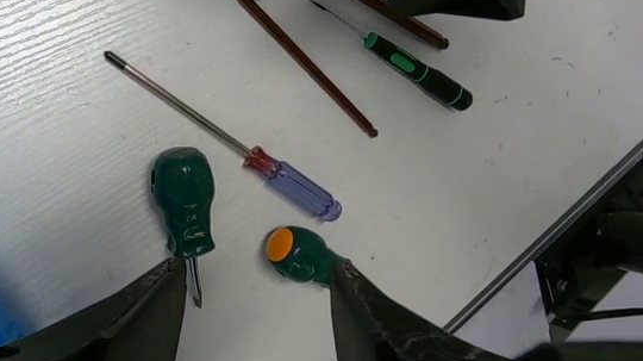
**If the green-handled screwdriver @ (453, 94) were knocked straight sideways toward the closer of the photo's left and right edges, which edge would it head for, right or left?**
right

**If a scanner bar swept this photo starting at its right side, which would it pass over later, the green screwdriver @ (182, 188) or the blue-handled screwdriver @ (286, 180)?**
the green screwdriver

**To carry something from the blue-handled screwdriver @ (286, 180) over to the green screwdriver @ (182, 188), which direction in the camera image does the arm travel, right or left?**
left

